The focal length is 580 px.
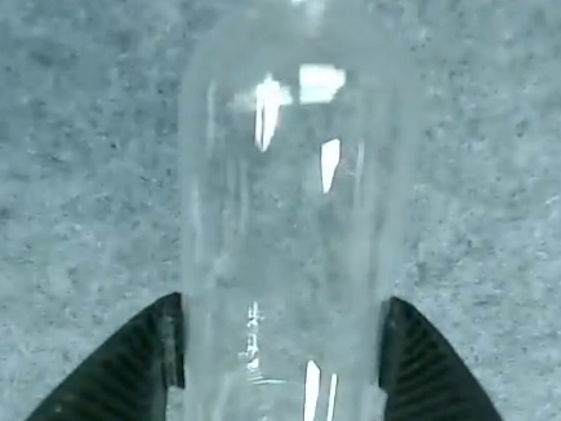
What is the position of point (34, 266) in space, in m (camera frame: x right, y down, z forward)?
(-0.072, 0.016, 0.171)

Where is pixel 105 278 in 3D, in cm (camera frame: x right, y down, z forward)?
(-5.2, 2.0, 17.3)

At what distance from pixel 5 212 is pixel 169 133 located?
5.3cm

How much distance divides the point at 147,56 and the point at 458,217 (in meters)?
0.097

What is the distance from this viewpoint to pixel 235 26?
140mm

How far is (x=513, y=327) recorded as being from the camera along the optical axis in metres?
0.182

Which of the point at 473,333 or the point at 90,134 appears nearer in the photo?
the point at 90,134

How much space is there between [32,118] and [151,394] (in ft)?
0.298

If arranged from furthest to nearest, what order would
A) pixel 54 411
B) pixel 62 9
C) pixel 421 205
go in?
pixel 421 205
pixel 62 9
pixel 54 411

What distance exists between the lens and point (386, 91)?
0.140 metres

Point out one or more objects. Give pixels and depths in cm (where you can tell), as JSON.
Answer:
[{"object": "uncapped bottle", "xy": [289, 156]}, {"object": "grey carpet", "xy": [7, 92], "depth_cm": 15.2}]

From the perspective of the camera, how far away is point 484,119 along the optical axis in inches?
6.20

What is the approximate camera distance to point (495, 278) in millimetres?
176

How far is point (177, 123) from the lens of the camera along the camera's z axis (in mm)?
156

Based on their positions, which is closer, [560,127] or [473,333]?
[560,127]

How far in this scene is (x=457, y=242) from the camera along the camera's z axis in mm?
171

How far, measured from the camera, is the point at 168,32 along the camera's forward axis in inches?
5.81

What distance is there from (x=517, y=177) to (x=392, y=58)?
0.165 feet
